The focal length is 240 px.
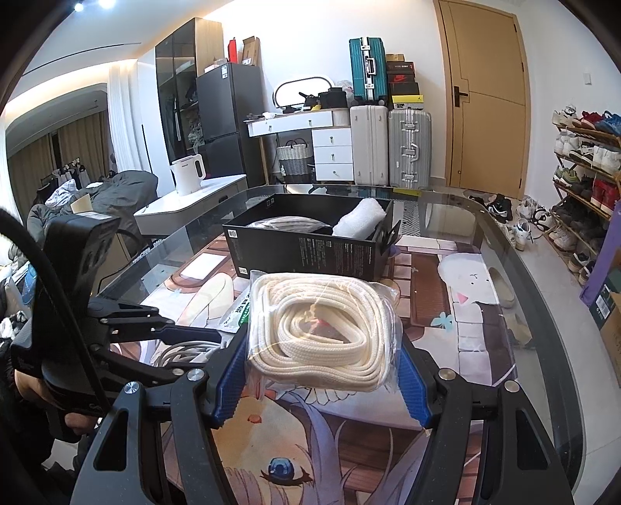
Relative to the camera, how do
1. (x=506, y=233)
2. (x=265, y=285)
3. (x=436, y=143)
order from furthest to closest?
(x=436, y=143) > (x=506, y=233) > (x=265, y=285)

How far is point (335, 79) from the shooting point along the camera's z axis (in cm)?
176.4

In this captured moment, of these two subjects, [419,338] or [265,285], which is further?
[419,338]

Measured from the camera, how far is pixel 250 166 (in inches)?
86.61

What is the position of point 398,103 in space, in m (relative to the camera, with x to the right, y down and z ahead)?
(0.617, -1.332, 1.509)

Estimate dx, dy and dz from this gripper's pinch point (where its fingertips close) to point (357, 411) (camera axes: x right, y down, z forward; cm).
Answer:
(2.4, 6.6, 1.9)

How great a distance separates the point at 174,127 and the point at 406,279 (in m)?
3.212

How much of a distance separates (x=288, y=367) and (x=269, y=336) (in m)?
0.016

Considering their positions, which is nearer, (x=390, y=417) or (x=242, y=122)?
(x=390, y=417)

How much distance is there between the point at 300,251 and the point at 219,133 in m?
2.470

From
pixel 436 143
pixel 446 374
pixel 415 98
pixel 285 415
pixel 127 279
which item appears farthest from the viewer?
pixel 436 143

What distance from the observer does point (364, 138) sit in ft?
5.546

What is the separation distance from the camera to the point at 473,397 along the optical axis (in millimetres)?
60

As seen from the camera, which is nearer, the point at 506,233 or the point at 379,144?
the point at 506,233

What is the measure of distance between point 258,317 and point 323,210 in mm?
243

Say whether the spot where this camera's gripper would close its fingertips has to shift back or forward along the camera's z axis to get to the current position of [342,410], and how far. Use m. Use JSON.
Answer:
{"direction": "forward", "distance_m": 0.022}

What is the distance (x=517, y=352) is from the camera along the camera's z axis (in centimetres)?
16.1

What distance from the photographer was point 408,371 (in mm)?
83

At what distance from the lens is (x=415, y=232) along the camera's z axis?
373mm

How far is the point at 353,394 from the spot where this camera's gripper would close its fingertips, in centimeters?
7.0

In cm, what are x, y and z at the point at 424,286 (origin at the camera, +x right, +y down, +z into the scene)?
(11.7, 2.0, 25.7)

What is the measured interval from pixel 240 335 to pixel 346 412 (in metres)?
0.103

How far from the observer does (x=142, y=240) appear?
140.3 centimetres

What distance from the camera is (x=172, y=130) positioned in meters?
2.166

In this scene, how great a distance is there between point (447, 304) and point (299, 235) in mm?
171

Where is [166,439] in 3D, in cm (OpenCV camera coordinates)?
(-12.3, 13.4, 12.1)

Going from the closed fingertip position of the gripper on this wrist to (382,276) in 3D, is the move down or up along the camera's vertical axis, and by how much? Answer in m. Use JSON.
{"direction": "up", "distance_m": 0.027}
